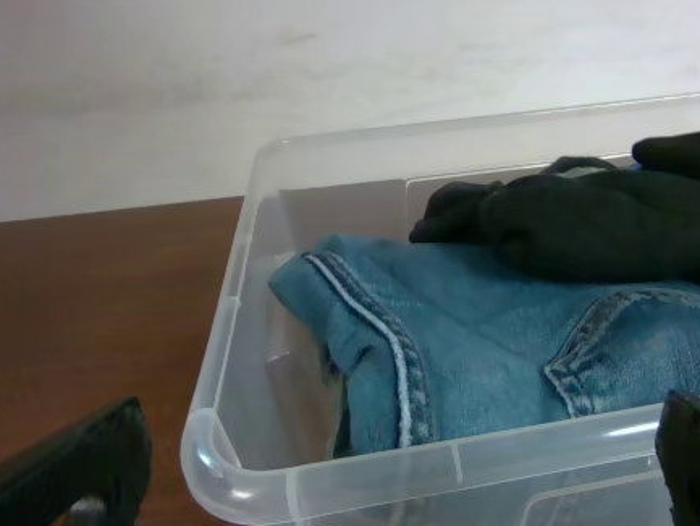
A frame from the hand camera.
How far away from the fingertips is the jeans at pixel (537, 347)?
125 millimetres.
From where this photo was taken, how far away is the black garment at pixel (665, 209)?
252 millimetres.
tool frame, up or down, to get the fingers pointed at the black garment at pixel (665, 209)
Down.
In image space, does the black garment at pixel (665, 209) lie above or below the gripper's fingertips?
Above.
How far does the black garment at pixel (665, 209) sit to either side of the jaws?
Right: 125 millimetres.
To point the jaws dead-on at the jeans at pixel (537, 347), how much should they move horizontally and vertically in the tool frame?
Right: 52 millimetres, down: 59 millimetres.
